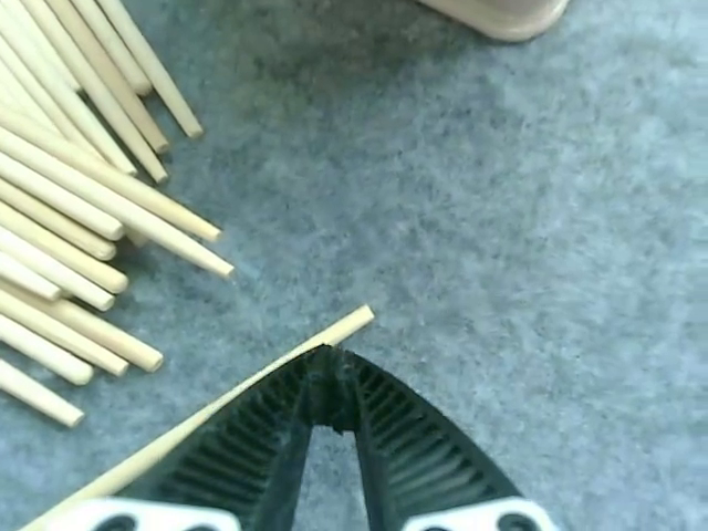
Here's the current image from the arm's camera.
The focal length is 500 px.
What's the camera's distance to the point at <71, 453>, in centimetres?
13.3
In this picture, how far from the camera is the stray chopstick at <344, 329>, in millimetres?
136
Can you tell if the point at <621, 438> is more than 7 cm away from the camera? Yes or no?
Yes.
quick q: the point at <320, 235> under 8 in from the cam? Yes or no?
Yes.
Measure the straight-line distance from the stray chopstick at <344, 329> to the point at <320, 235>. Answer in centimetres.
2.9
